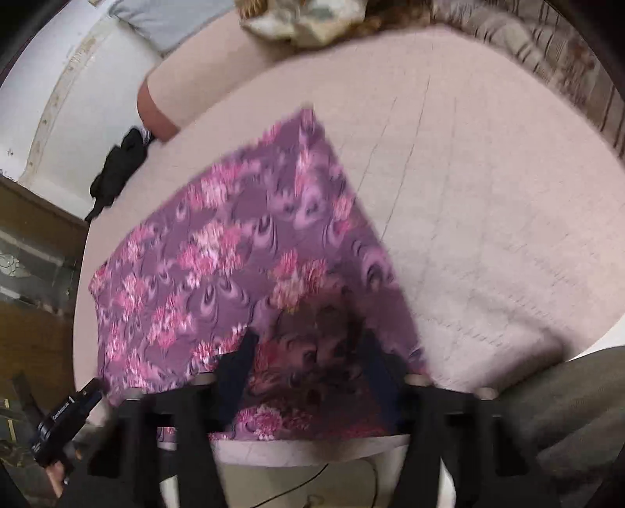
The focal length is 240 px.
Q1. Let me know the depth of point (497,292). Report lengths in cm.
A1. Close to 11.0 centimeters.

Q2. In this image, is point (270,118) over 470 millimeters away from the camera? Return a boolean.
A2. false

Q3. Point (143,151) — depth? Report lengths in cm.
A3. It's roughly 50.7 centimeters from the lens.

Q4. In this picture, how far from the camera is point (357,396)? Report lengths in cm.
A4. It's 13.0 centimeters away.

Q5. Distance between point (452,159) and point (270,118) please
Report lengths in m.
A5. Around 0.257 meters, point to point.

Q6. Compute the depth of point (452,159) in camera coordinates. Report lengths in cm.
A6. 15.3 centimeters from the camera.

